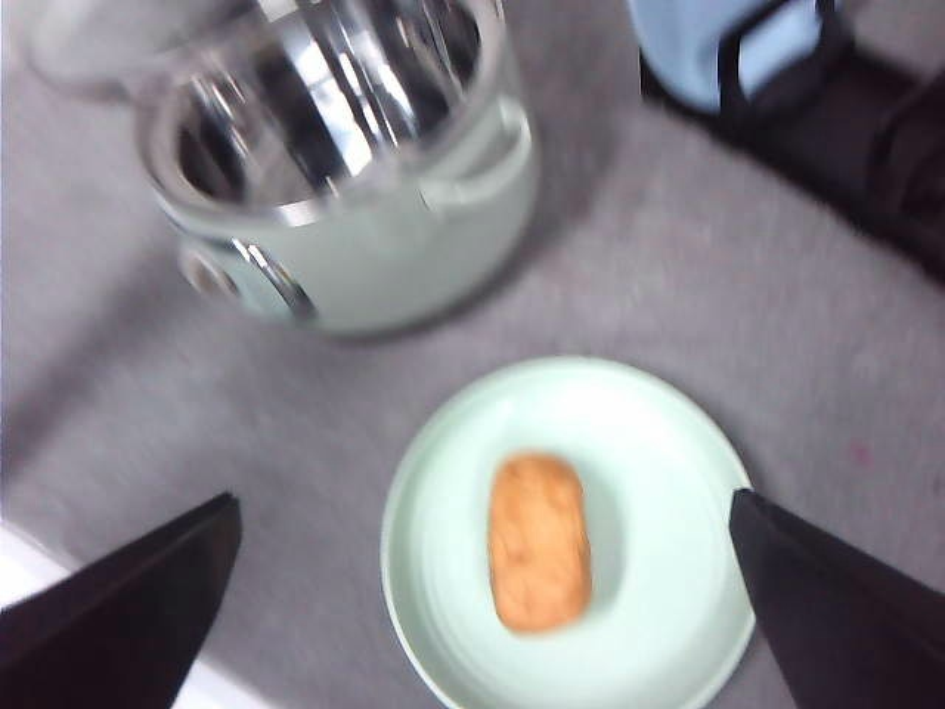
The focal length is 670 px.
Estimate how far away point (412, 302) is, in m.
0.420
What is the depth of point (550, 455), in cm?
36.0
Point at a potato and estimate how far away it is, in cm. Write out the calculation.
Location: (539, 550)
Edges: (534, 453), (543, 630)
Size in the image = sqrt((543 - 534)**2 + (630 - 453)**2) = 177 px
Actual size ~ 8.6 cm
Depth = focal length * actual size / size in the image = 670 * 8.6 / 177 = 32.6 cm
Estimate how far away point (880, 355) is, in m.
0.386
